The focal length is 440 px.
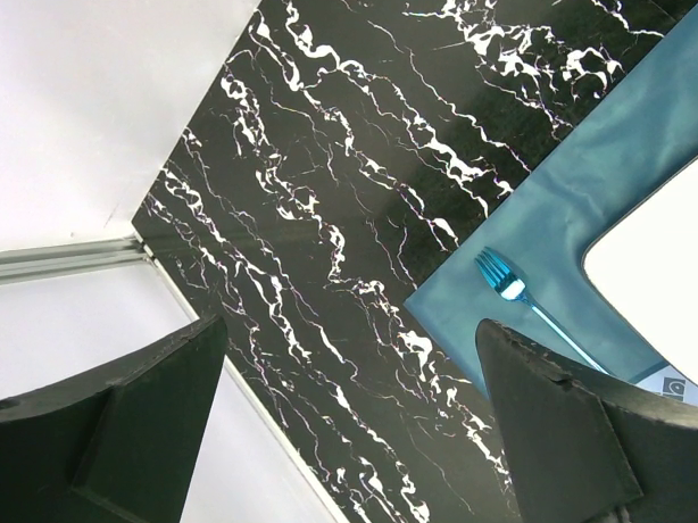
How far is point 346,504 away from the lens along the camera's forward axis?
551mm

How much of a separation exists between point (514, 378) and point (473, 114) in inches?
14.14

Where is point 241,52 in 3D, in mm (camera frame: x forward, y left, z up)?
(539, 130, 252)

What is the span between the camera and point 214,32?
510mm

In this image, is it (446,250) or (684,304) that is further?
(446,250)

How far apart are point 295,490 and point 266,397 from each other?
0.14 metres

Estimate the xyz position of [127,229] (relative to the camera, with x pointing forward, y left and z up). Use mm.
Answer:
(679, 338, 49)

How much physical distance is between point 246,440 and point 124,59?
0.49 m

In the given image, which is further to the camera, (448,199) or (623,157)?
(448,199)

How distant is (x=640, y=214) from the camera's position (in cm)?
34.2

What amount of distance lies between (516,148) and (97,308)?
56.1 centimetres

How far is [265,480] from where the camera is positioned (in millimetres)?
593

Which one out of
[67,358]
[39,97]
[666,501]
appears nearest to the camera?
[666,501]

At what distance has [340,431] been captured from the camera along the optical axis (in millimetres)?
542

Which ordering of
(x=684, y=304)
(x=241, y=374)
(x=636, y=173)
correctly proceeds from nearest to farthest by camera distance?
1. (x=684, y=304)
2. (x=636, y=173)
3. (x=241, y=374)

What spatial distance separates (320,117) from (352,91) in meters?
0.05

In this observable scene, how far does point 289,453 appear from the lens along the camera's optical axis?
0.60 metres

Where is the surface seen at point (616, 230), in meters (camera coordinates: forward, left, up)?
(0.351, -0.216, 0.025)

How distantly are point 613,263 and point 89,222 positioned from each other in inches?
24.85

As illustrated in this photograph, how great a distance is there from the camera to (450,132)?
0.43 meters

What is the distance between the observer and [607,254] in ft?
1.17

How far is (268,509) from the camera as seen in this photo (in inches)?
22.39

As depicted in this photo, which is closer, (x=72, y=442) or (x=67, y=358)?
(x=72, y=442)
